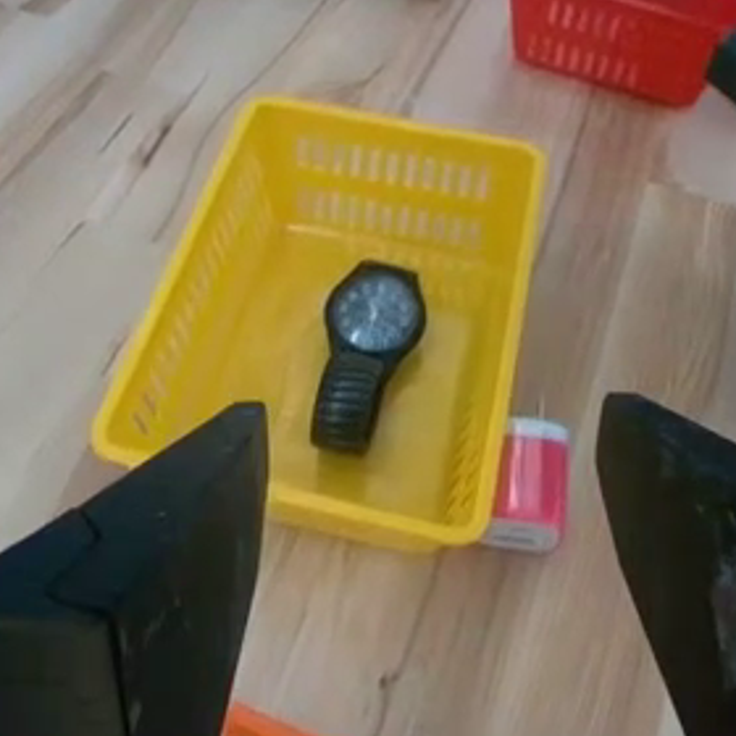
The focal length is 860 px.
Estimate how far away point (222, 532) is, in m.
0.080
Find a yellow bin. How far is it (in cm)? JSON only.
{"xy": [282, 377], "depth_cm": 31.4}
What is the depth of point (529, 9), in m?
0.390
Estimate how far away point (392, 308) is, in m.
0.310
